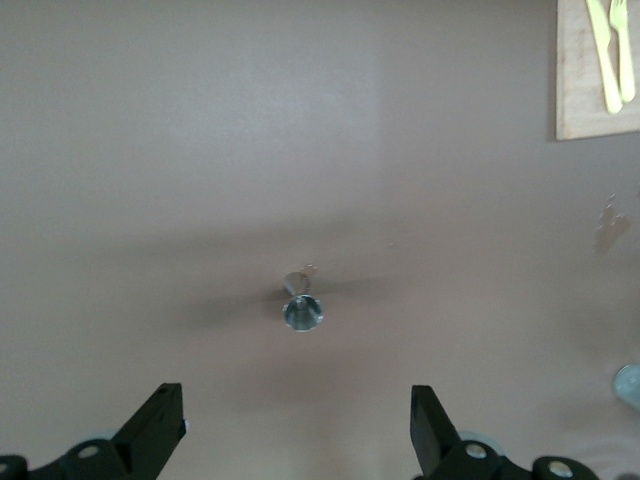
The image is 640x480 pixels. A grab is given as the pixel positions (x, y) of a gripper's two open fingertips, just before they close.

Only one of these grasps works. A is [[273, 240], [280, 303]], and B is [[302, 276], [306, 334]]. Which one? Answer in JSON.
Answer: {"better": "B", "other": "finger_hits_object"}

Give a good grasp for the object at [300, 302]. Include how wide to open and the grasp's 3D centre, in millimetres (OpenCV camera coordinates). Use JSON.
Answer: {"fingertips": [[276, 313], [326, 300]], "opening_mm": 68, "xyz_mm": [-29, 83, 516]}

